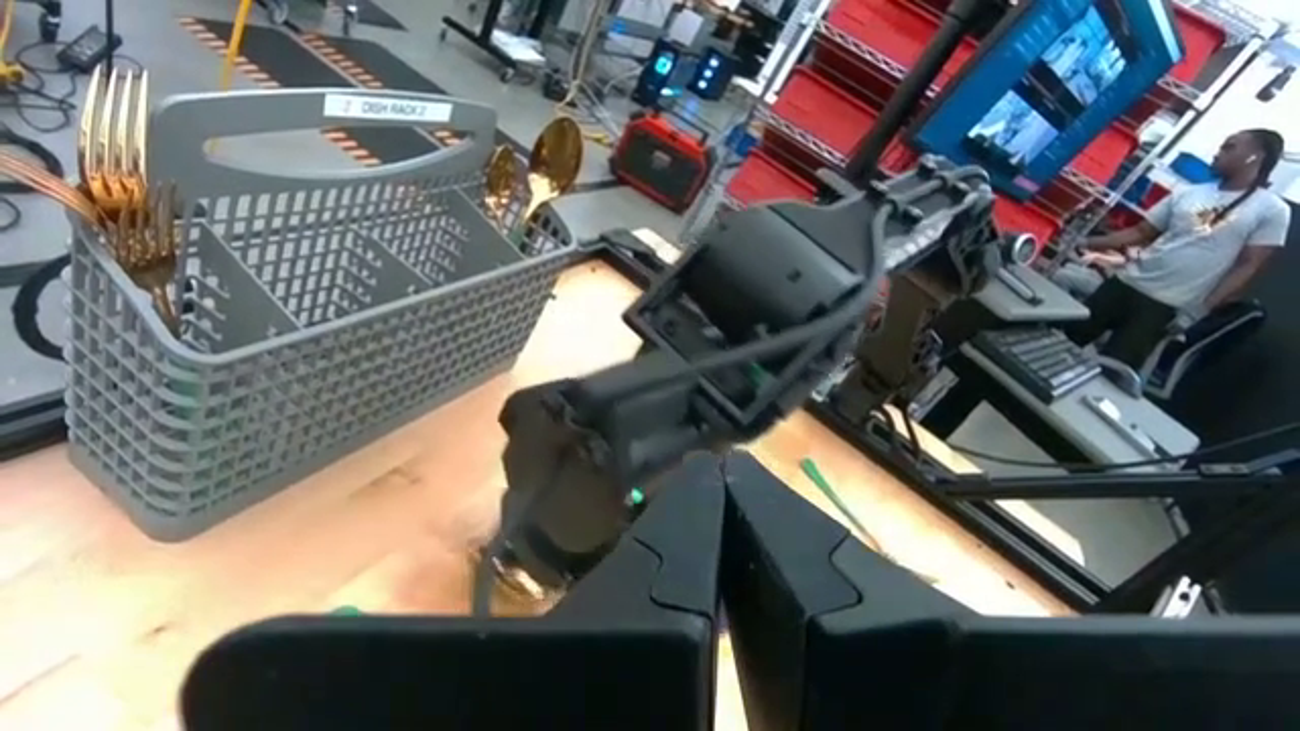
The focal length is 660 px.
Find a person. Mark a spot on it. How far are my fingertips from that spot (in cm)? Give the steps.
Where the fingertips would meet: pixel (716, 487), depth: about 11.0 cm
Person: pixel (1201, 204), depth: about 306.7 cm
Ahead = object depth - fingertip depth = 306.7 - 11.0 = 295.7 cm
Right of the fingertips: about 256.1 cm
Down from the fingertips: about -81.0 cm
Straight-line distance = sqrt(ahead^2 + right^2 + down^2) = sqrt(295.7^2 + 256.1^2 + (-81.0)^2) = 399.5 cm
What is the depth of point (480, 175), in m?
0.499
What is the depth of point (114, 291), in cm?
27.5
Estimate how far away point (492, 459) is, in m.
0.483
